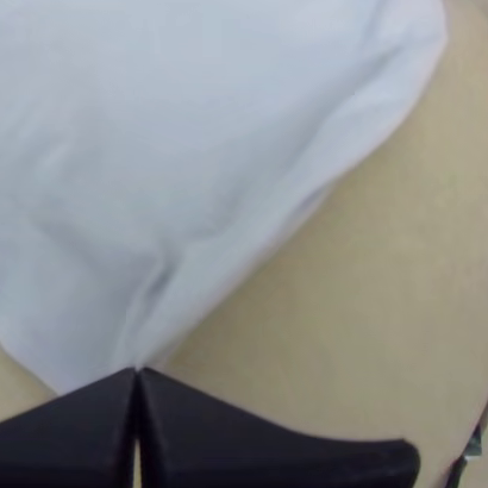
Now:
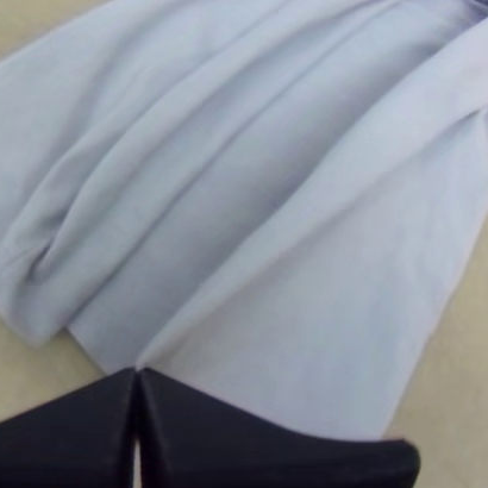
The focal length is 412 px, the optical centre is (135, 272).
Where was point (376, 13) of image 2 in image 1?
out of view
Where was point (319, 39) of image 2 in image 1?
out of view
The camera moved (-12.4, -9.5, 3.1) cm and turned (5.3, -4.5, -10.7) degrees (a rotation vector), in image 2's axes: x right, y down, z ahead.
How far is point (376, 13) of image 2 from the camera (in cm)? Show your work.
Same point in image 1: out of view, so can't triangulate
Depth by eye ≈ 20.4 cm
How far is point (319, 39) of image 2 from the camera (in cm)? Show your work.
Same point in image 1: out of view, so can't triangulate
Depth by eye ≈ 19.8 cm
